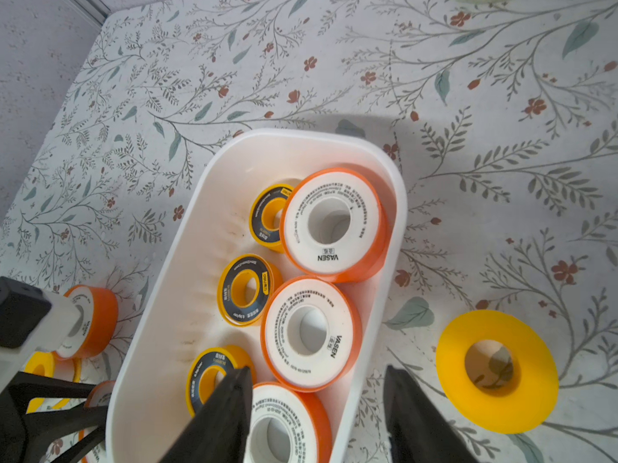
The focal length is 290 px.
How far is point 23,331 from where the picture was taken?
0.617ft

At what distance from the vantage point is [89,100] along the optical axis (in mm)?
497

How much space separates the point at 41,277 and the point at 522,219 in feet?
1.84

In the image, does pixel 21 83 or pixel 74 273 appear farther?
pixel 21 83

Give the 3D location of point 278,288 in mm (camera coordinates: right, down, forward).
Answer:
(-23, 40, 221)

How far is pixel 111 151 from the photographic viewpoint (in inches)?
16.67

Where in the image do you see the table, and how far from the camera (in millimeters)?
(495, 373), 177 millimeters

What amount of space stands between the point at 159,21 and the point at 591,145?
0.59 metres

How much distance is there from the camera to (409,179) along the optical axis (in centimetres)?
23.2

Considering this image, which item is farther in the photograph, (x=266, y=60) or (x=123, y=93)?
(x=123, y=93)

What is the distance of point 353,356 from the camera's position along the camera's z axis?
19.3 centimetres

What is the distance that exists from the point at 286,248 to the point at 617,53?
10.51 inches

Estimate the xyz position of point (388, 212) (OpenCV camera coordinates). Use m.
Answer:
(0.052, -0.012, 0.187)

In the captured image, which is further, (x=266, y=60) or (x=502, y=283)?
(x=266, y=60)

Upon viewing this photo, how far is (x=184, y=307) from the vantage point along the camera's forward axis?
246mm

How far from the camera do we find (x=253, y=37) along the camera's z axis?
365 mm

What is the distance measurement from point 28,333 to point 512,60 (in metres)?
0.39

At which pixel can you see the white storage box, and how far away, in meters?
(175, 293), 0.238 meters

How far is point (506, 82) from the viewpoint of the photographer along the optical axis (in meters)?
0.22
